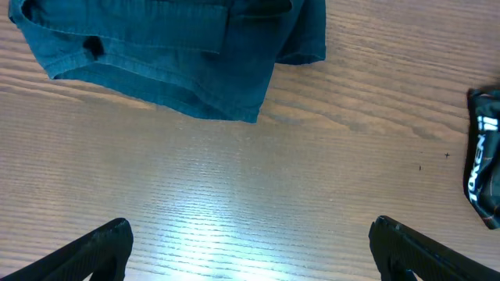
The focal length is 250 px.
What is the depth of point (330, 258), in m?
0.30
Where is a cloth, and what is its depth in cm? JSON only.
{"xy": [184, 54], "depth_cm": 24.5}
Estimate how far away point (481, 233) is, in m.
0.31
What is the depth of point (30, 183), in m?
0.27
